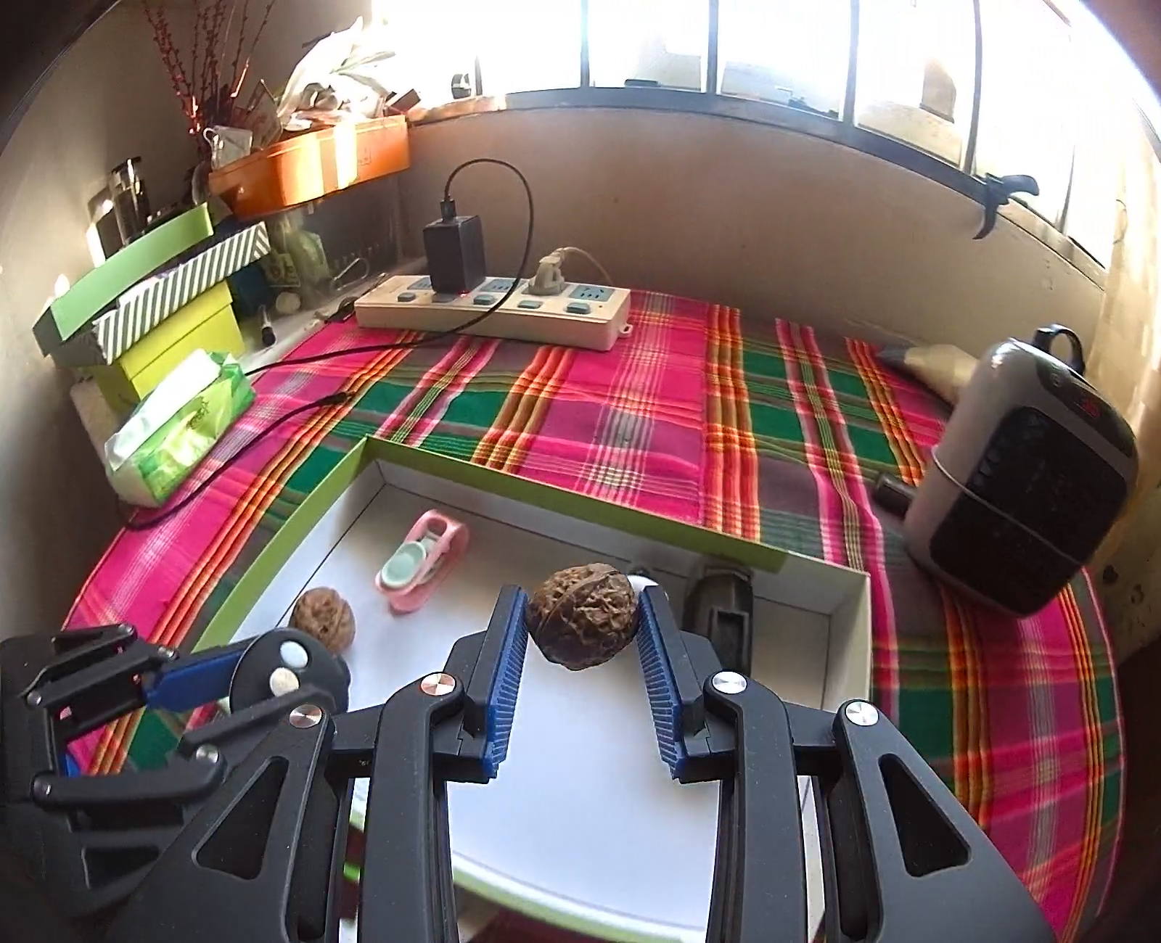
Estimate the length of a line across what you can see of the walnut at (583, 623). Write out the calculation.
True size ≈ 2.6 cm
Endpoints: (569, 567), (595, 665)
Size in pixels = √((595 - 569)² + (665 - 567)²) = 101 px
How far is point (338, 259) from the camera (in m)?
0.43
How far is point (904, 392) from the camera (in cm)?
30.8
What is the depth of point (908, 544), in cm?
18.7
